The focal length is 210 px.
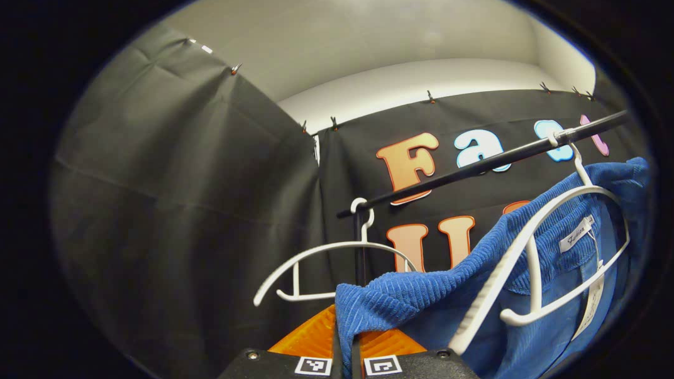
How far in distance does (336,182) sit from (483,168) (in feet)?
2.49

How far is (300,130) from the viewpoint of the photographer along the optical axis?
3.348 ft

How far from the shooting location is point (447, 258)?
56.1cm

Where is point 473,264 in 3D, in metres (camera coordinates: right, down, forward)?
(0.088, 0.054, 0.100)

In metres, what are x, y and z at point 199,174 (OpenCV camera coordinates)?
(-0.407, -0.060, 0.495)

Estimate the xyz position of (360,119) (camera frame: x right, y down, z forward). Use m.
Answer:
(0.121, -0.433, 1.019)

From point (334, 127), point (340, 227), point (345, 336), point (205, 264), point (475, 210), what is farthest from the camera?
point (334, 127)

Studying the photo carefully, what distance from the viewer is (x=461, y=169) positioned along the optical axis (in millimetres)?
226

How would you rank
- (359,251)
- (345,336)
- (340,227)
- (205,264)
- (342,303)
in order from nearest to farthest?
(345,336), (342,303), (359,251), (205,264), (340,227)

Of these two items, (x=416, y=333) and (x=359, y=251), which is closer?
(x=416, y=333)

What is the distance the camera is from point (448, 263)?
554 mm

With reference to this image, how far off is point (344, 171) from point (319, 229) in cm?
32.5

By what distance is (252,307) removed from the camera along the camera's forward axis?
0.48 meters

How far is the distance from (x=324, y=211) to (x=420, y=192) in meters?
0.68

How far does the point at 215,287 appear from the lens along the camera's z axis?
1.385 feet

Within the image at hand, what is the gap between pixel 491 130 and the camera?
0.62m

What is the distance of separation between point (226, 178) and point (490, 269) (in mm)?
678

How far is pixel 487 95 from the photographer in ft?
2.25

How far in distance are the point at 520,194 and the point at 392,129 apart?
25.19 inches

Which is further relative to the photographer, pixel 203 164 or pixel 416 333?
pixel 203 164

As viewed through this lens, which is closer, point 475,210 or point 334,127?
point 475,210

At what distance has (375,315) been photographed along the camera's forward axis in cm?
9.4

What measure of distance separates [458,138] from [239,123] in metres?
0.86
